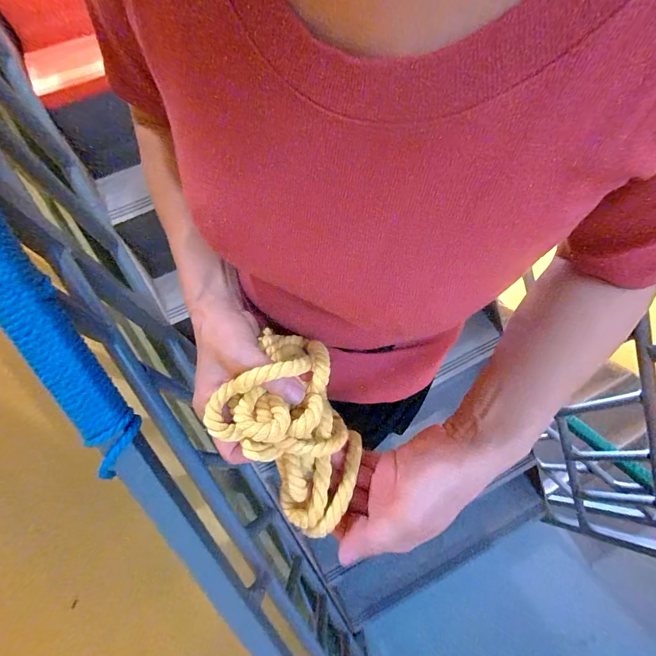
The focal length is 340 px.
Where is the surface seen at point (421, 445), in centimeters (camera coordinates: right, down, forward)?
(7.6, 9.5, 27.6)

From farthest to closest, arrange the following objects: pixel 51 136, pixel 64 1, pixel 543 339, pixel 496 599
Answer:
1. pixel 496 599
2. pixel 64 1
3. pixel 51 136
4. pixel 543 339

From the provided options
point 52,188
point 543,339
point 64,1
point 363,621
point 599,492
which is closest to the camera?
point 543,339

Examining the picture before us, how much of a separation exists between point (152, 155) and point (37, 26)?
104.3cm

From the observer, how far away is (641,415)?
964 mm

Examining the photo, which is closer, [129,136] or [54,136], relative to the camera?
[54,136]

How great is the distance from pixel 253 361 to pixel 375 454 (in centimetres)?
14.3

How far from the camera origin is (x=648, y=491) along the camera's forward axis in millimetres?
1175

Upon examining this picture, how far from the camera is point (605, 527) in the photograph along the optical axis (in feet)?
4.128

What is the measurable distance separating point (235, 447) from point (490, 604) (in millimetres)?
2417

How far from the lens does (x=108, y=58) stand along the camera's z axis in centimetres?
24.3

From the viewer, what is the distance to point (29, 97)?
27.05 inches

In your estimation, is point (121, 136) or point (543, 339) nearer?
point (543, 339)

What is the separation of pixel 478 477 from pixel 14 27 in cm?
139.3

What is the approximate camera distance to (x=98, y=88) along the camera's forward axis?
35.94 inches

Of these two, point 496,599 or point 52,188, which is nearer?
point 52,188

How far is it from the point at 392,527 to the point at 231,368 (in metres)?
0.160

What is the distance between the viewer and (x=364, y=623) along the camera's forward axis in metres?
1.484

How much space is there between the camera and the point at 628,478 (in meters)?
1.264

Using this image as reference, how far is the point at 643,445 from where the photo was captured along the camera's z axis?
0.946 meters

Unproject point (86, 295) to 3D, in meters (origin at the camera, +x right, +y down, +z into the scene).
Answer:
(-0.375, -0.051, 0.527)

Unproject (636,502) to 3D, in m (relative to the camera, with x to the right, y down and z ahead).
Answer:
(1.089, 0.618, 1.199)

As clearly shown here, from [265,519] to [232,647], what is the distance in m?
0.297
